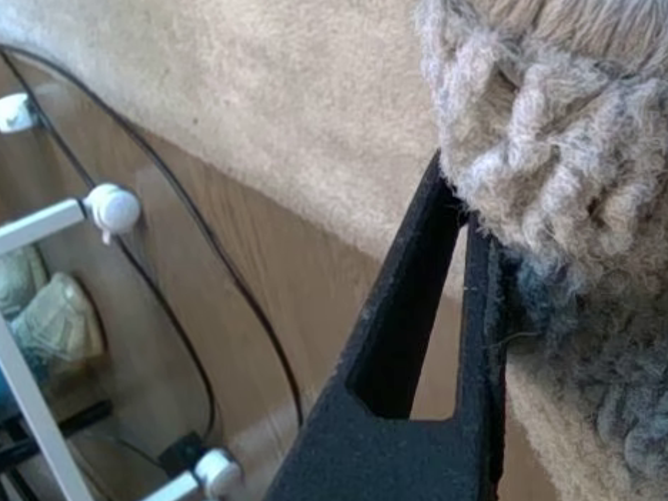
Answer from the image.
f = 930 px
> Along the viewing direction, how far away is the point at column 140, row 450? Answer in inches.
60.5 inches
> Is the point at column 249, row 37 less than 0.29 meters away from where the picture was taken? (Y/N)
N
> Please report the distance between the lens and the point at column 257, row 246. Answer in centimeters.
80.2 centimeters
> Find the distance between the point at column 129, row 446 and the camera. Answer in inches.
62.8 inches
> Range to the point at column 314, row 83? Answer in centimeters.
58.0 centimeters
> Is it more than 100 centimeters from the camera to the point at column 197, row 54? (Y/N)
N
